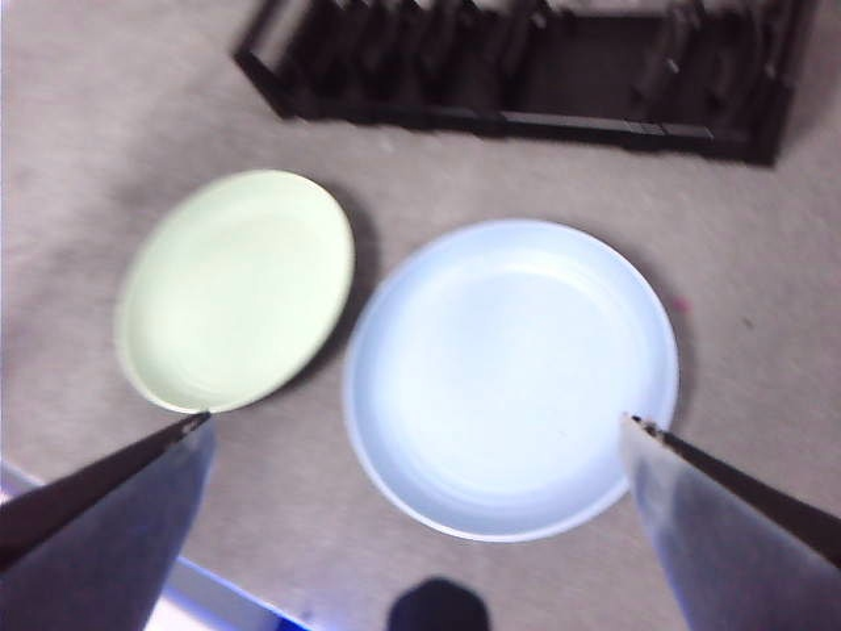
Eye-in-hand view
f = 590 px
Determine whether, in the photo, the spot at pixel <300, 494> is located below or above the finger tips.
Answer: In the photo, the spot at pixel <300, 494> is below the finger tips.
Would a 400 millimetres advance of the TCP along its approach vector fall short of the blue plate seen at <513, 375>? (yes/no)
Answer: no
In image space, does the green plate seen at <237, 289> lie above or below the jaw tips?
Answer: In the 2D image, the green plate seen at <237, 289> is above the jaw tips.
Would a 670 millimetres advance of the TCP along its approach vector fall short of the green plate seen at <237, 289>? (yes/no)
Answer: no
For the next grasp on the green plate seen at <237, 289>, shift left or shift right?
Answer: From what I can see, left.
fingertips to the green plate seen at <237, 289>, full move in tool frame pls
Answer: It's 16 centimetres left, 8 centimetres down and 34 centimetres forward.
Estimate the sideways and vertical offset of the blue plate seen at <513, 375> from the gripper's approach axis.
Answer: The alignment correction needed for the blue plate seen at <513, 375> in the gripper's own frame is 5 centimetres right and 10 centimetres down.
